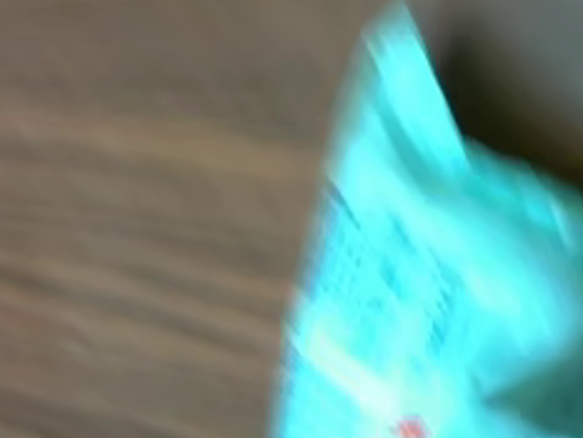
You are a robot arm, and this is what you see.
The point at (x=386, y=103) is at a depth of 12.3 cm.
Measured from the camera, the point at (x=38, y=176) is 17.9 cm away.
The distance from the camera to the point at (x=299, y=151) comes out to 13.9 cm.
From where the picture was taken, the point at (x=128, y=329) is about 17.8 cm away.
The point at (x=13, y=231) sits 19.0 cm from the camera.
